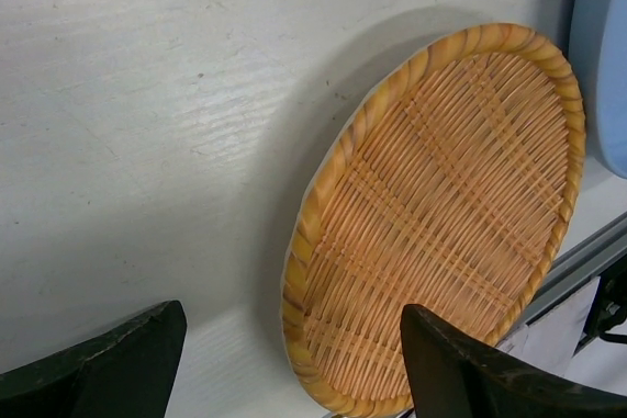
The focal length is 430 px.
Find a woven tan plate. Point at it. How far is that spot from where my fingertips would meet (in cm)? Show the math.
Where the fingertips would meet: pixel (290, 312), depth ≈ 14.9 cm
Woven tan plate: pixel (437, 205), depth ≈ 18.6 cm
Ahead = object depth − fingertip depth = 18.6 − 14.9 = 3.7 cm
Right of the fingertips ≈ 6.2 cm
Down from the fingertips ≈ -4.2 cm
Straight-line distance = √(ahead² + right² + down²) = √(3.7² + 6.2² + (-4.2)²) = 8.4 cm
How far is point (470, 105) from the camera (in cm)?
16.5
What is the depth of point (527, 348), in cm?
32.7
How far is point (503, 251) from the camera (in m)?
0.224
